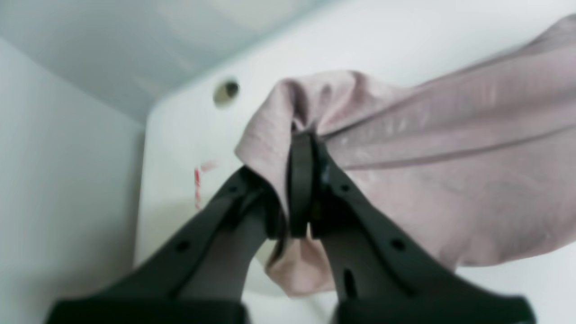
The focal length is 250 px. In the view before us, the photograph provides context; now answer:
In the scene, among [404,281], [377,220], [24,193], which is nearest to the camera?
[404,281]

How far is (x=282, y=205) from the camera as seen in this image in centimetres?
9.5

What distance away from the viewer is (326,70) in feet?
1.38

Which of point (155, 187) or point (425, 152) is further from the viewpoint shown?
point (155, 187)

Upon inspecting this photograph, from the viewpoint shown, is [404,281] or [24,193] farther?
[24,193]

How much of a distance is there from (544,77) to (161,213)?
0.58 metres

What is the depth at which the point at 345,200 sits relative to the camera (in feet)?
0.27

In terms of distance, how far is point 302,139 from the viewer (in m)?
0.11

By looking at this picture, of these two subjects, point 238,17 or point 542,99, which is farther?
point 238,17

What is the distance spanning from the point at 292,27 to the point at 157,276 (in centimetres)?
54.2

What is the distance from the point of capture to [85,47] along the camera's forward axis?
47.6 cm

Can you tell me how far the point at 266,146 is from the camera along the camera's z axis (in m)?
0.10

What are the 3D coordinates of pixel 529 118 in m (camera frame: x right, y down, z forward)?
(0.234, -0.046, 0.239)

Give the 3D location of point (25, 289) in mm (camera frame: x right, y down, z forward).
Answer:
(-430, 201, 382)

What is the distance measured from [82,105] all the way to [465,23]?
74.2 centimetres

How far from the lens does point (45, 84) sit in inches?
18.90

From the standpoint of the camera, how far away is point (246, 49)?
542 millimetres

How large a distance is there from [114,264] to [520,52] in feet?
2.51

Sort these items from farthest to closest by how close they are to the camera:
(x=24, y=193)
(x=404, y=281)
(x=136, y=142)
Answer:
(x=136, y=142), (x=24, y=193), (x=404, y=281)

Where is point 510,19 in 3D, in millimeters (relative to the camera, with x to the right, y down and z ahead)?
(287, -191, 316)

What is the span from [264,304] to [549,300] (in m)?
0.30

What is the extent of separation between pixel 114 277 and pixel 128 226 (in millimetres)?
109

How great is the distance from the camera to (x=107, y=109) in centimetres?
59.1
